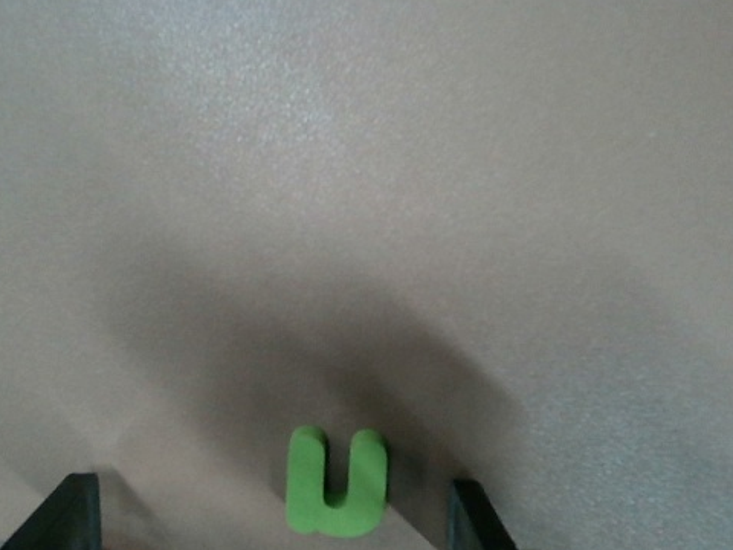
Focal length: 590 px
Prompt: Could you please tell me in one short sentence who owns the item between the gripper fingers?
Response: I'm sorry, but I can't tell who owns it from the photo.

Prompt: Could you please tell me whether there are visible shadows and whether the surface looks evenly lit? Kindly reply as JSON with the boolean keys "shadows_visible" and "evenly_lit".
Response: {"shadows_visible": true, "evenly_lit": false}

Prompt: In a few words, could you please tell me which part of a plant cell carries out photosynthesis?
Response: The chloroplast

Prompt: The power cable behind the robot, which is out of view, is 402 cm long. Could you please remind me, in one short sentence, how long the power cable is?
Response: The power cable is 402 cm long.

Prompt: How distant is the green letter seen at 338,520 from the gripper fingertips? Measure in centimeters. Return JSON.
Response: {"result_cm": 3.0}

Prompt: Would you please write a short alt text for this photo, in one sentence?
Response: A small U-shaped object rests on a plain surface between two dark gripper fingers.

